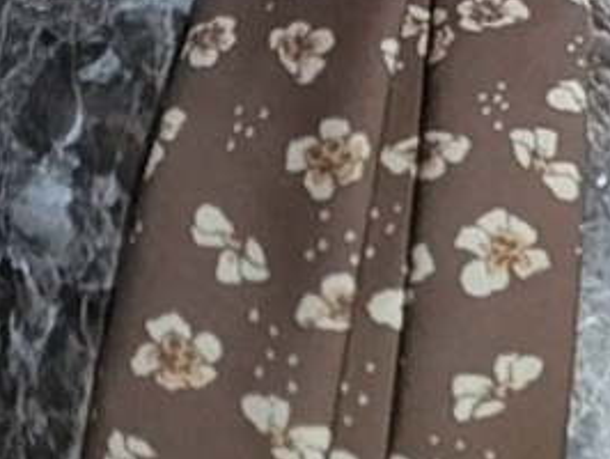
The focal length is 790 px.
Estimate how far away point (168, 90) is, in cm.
11.9
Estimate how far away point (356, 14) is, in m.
0.116
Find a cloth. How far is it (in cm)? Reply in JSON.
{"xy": [329, 439], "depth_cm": 9.7}
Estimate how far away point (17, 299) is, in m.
0.110
